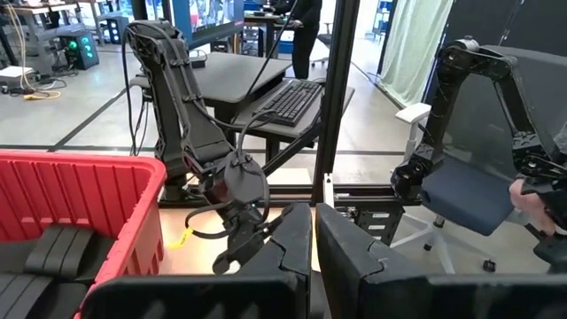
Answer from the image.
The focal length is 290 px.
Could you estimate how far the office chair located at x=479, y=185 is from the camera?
1.48 meters.
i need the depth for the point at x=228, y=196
0.41 meters.
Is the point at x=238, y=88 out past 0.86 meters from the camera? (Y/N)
Y.
